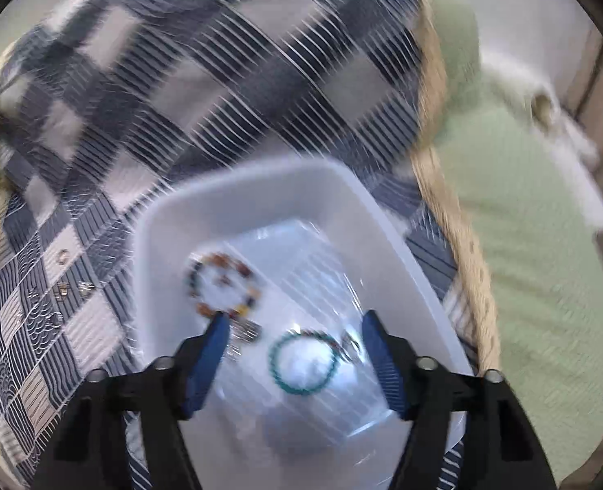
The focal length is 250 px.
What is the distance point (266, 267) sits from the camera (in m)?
0.251

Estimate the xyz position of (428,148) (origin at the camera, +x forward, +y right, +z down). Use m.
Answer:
(0.290, 0.171, -0.130)

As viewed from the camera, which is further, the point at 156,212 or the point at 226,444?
the point at 156,212

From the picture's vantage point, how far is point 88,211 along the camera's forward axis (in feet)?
0.896

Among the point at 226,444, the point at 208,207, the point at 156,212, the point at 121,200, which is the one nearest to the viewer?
the point at 226,444

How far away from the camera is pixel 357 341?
0.216 m

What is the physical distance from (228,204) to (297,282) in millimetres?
103

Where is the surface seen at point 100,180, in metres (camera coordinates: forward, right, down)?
(0.278, -0.300, -0.099)

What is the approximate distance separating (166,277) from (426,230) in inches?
10.69

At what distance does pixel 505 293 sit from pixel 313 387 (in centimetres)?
21.2

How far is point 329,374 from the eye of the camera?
0.199 meters

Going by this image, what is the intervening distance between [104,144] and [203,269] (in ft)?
0.779

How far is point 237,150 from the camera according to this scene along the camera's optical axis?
0.296m

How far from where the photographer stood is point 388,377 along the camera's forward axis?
0.080 m

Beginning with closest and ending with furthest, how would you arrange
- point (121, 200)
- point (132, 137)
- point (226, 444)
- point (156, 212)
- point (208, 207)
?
1. point (226, 444)
2. point (156, 212)
3. point (208, 207)
4. point (132, 137)
5. point (121, 200)

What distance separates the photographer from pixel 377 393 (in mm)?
190

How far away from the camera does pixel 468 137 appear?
0.881 feet

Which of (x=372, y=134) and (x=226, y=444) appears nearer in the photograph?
(x=226, y=444)

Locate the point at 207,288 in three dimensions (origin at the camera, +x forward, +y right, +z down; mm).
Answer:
(233, -92, 43)

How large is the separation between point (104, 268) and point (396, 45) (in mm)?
449

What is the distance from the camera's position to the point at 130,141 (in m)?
0.257

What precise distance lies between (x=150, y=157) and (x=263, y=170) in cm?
18.0

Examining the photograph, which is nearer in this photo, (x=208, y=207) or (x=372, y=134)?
(x=208, y=207)
